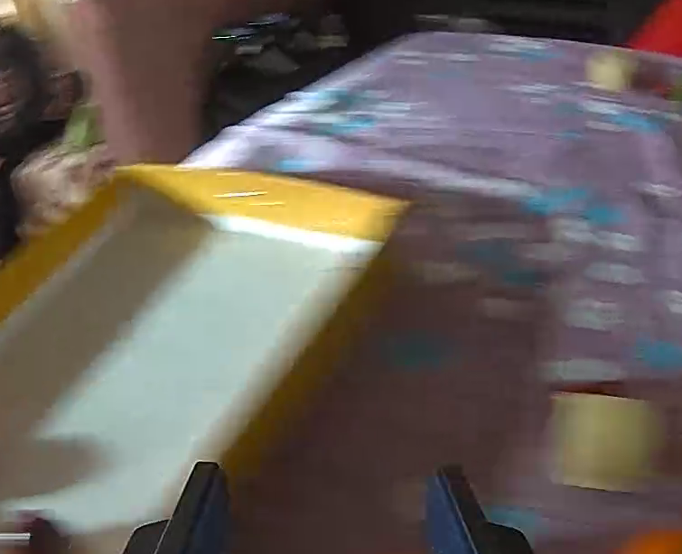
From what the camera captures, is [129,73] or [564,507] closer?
[564,507]

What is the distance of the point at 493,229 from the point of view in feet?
1.12

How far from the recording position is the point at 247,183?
36.1 cm

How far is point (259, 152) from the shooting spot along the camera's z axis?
1.564 ft

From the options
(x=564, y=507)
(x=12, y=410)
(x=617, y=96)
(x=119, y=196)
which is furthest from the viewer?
(x=617, y=96)

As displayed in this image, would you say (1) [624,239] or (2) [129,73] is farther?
(2) [129,73]

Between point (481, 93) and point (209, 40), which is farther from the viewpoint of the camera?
point (209, 40)

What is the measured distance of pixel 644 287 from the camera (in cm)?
27.6

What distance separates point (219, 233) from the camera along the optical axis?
14.94 inches

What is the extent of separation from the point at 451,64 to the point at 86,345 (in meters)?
0.49

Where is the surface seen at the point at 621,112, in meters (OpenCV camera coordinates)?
(0.256, -0.156, 0.448)

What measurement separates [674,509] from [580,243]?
0.17 m

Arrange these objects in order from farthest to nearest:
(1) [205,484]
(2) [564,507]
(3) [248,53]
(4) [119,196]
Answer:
1. (3) [248,53]
2. (4) [119,196]
3. (2) [564,507]
4. (1) [205,484]

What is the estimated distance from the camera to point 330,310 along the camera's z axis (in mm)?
256

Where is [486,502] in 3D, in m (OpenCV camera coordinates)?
(0.059, 0.090, 0.205)

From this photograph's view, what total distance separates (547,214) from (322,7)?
5.039 ft

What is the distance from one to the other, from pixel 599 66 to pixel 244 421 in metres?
0.50

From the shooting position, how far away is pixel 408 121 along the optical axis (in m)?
0.49

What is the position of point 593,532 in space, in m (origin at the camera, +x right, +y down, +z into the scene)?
(0.100, 0.097, 0.184)

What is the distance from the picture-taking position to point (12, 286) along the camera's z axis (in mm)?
334

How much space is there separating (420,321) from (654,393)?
127 millimetres

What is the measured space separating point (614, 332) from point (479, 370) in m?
0.07

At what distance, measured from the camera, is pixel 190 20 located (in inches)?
51.58
